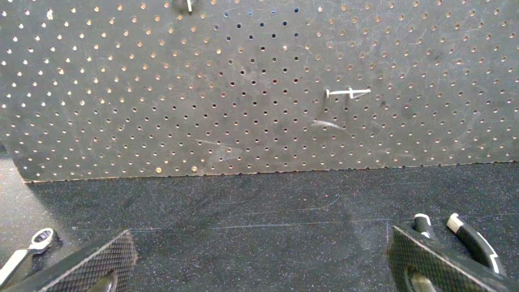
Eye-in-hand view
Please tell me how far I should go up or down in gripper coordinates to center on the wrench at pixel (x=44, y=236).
5.9 inches down.
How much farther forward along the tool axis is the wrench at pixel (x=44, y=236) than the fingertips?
Approximately 5.3 inches.
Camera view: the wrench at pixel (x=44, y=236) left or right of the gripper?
Left.
